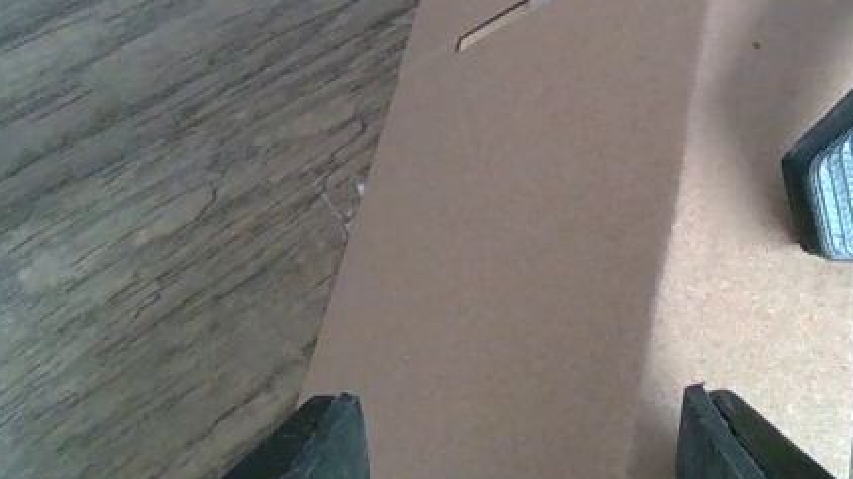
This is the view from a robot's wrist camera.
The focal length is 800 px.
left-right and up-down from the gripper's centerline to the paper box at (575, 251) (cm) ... right by 0.8, up by 0.7
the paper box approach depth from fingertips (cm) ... 3.2
